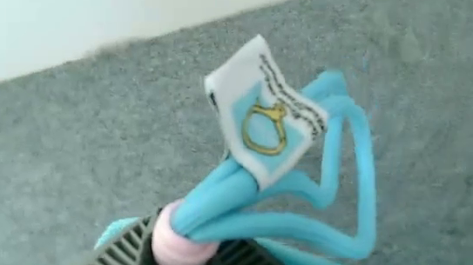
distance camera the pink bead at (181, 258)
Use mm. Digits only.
104
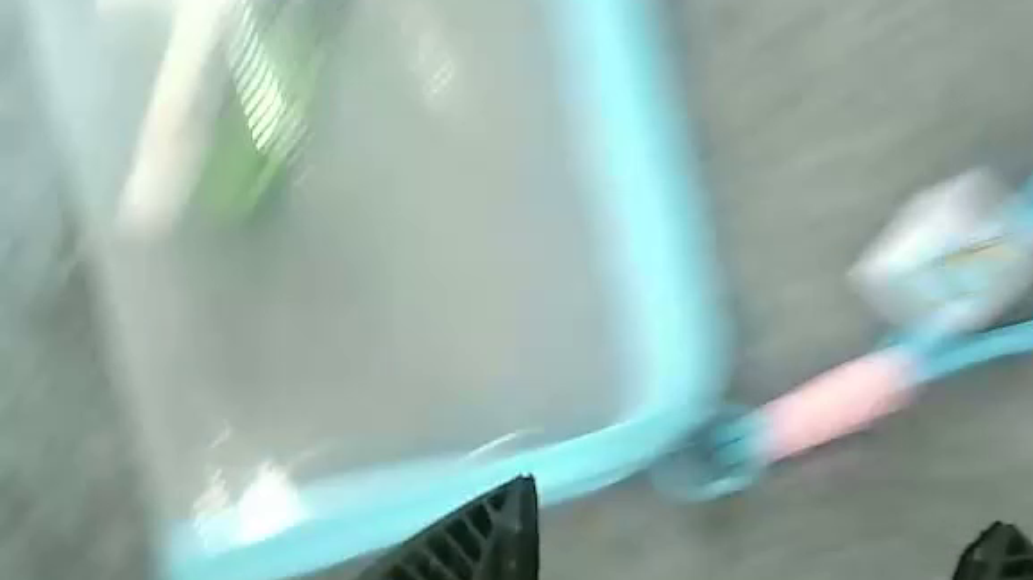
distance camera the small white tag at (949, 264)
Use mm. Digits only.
206
